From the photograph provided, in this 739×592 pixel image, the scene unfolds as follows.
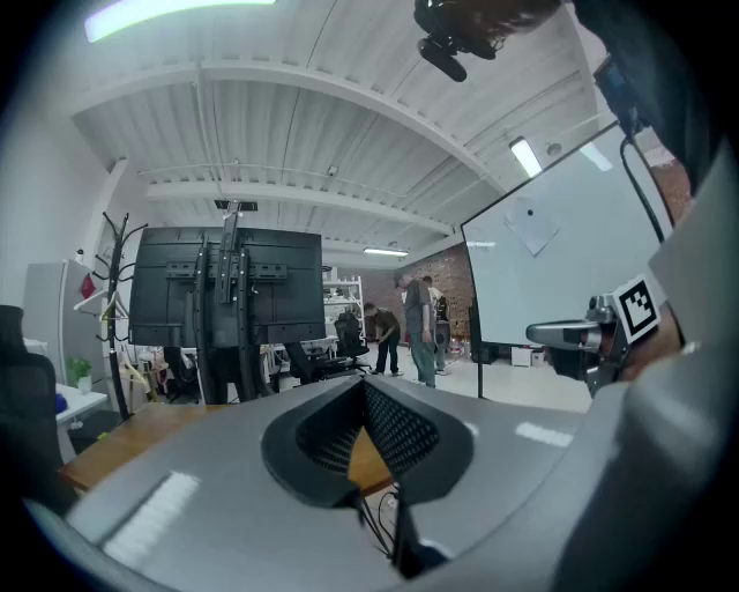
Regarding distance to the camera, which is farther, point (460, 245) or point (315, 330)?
point (460, 245)

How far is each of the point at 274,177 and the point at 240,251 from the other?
1.77 metres

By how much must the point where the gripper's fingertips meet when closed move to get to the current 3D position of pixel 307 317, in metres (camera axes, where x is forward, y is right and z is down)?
(0.782, -0.312, 0.077)

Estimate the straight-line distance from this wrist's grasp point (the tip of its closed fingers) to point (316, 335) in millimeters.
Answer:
832

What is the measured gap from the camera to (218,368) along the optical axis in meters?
0.94

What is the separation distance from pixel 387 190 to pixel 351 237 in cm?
153.0

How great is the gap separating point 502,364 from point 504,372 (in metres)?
0.32

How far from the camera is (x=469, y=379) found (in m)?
1.99

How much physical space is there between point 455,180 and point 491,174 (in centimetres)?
57.5

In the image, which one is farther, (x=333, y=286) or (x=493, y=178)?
(x=333, y=286)

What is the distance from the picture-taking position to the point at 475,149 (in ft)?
4.61

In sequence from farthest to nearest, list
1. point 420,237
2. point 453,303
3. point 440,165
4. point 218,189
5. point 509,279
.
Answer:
1. point 420,237
2. point 453,303
3. point 440,165
4. point 218,189
5. point 509,279

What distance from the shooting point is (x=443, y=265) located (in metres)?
3.73

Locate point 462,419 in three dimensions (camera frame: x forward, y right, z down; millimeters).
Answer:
(55, 38, 50)

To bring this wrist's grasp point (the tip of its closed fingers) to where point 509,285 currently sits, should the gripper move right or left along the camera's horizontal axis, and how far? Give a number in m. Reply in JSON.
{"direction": "right", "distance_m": 0.746}

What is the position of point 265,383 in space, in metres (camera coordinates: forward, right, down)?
(1.079, -0.725, 0.657)

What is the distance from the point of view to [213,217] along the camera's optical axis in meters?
2.09

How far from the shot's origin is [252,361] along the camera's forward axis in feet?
2.14

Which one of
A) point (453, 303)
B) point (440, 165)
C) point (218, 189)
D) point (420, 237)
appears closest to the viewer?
point (218, 189)

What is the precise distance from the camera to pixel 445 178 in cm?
208.4

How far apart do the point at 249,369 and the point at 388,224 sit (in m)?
3.27

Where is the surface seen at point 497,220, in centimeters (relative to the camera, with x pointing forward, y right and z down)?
(84.9, 78.7, -43.3)

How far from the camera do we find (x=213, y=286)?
66.0 centimetres

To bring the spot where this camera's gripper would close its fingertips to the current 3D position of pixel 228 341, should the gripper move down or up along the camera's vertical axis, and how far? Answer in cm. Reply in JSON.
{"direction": "down", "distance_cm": 16.9}

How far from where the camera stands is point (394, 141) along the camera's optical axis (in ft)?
4.96

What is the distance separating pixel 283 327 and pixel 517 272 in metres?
1.22

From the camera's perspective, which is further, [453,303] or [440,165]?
[453,303]
